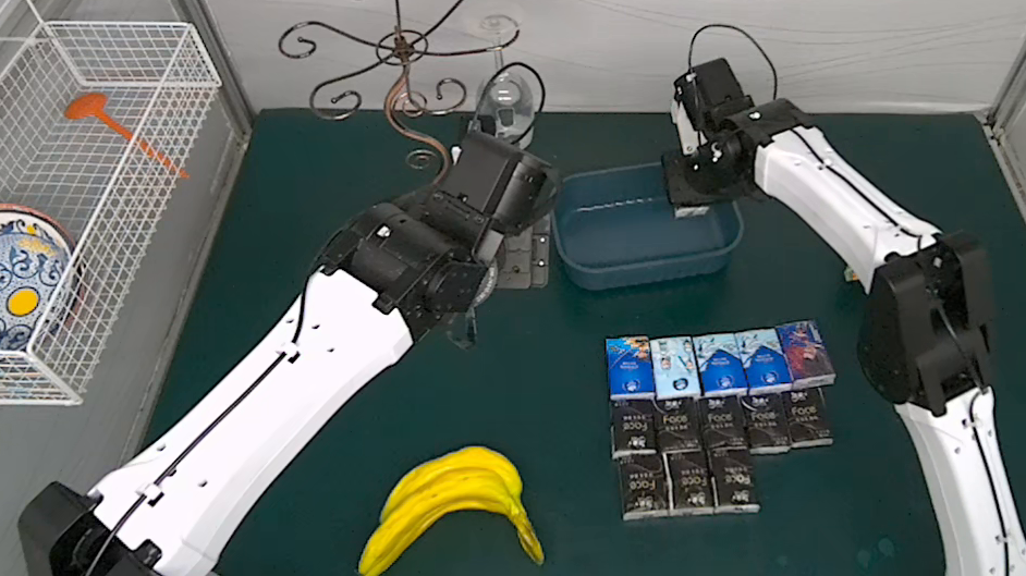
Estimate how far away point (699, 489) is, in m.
0.85
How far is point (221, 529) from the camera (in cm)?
42.4
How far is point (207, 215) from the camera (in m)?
1.17
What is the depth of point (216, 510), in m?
0.42
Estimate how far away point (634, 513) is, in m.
0.84
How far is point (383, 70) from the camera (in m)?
0.86
